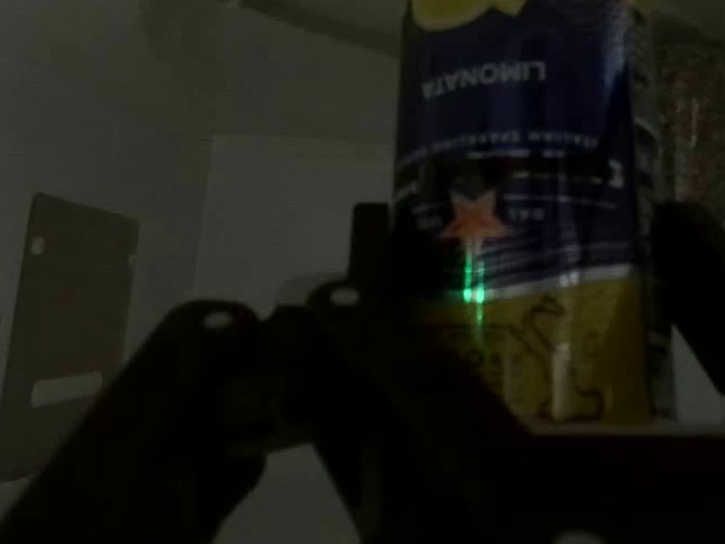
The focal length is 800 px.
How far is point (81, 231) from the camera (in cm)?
38.4
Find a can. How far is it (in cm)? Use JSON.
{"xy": [527, 82], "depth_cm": 14.9}
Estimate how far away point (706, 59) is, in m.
0.289
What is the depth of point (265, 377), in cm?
11.4
